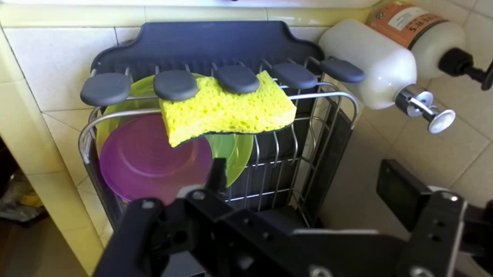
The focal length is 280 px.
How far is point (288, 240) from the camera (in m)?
0.082
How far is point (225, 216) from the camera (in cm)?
9.6
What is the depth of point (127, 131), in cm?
33.3
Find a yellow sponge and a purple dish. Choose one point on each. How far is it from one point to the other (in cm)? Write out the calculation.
Yellow sponge: pixel (220, 110), depth ≈ 24.7 cm
Purple dish: pixel (148, 169), depth ≈ 36.3 cm
Difference across the image ≈ 12.2 cm
Depth difference = 36.3 − 24.7 = 11.6 cm
Total distance = √(difference across the image² + depth difference²) = √(12.2² + 11.6²) = 16.8 cm
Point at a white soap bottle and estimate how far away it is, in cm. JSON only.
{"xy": [351, 42], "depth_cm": 35.0}
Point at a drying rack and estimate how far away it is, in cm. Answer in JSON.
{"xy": [285, 179], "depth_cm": 53.2}
